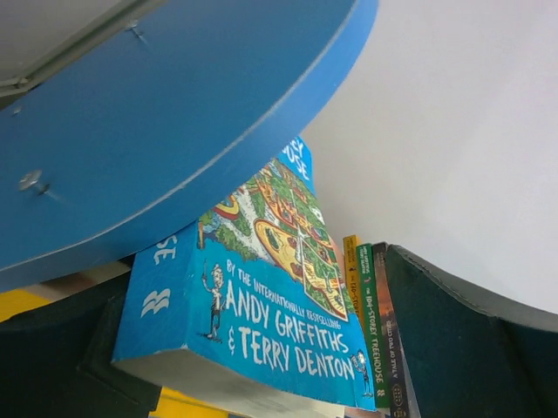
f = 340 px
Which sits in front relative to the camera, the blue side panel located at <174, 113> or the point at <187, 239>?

point at <187, 239>

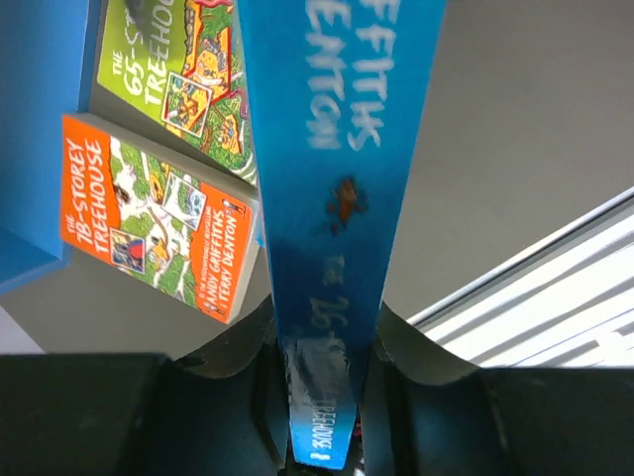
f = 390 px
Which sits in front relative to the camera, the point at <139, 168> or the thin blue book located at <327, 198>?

thin blue book located at <327, 198>

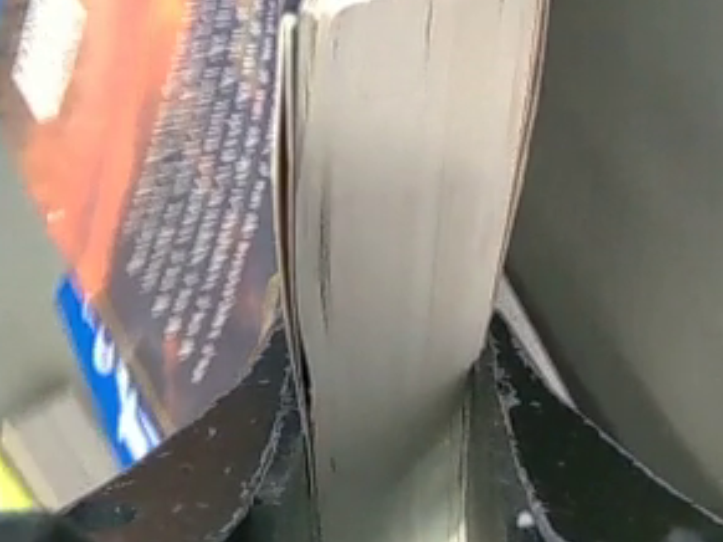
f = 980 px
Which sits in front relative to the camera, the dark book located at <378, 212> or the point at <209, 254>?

dark book located at <378, 212>

